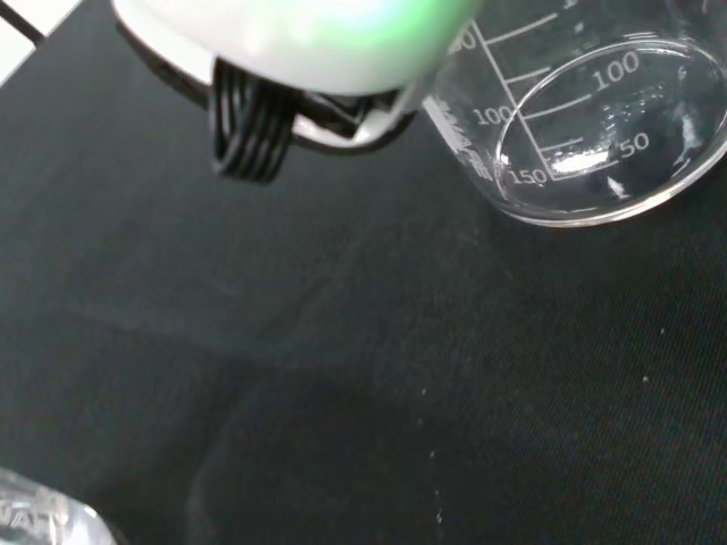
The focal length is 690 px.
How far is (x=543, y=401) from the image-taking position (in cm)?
13.5

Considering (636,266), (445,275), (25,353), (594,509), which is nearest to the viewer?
(594,509)

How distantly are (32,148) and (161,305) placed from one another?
23.6 cm

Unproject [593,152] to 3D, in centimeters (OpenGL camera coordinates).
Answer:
(4.6, 2.4, -14.1)

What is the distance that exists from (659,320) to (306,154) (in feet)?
0.453

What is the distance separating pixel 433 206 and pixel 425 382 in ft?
0.176

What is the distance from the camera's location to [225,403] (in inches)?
7.20

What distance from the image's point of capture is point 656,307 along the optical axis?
13.4 cm

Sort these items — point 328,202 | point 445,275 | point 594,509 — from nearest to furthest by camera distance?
point 594,509 → point 445,275 → point 328,202

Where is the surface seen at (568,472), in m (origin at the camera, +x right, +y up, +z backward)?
(0.036, -0.035, -0.124)

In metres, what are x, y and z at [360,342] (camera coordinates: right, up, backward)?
(-0.001, -0.017, -0.170)

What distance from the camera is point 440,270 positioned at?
170 mm

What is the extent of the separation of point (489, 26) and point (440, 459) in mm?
82

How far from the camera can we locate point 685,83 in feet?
0.431

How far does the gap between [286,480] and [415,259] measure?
0.204 feet

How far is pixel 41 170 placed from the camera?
14.71 inches

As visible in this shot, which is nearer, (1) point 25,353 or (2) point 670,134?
(2) point 670,134

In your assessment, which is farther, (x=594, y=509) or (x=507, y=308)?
(x=507, y=308)

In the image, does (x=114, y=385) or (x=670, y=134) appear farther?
(x=114, y=385)

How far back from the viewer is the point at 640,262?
141mm

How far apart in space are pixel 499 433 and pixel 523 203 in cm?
5.2

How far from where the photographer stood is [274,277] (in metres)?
0.205

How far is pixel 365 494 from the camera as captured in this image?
144 millimetres
